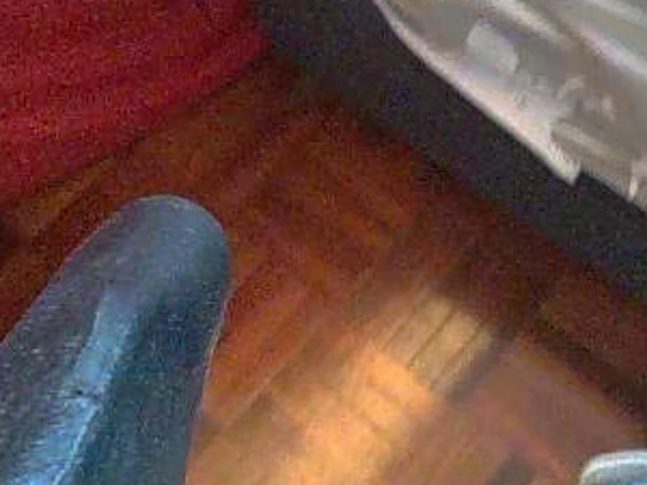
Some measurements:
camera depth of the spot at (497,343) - 68.0 centimeters
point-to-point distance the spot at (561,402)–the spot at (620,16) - 34.7 centimeters
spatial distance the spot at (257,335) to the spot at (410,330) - 12.5 centimeters
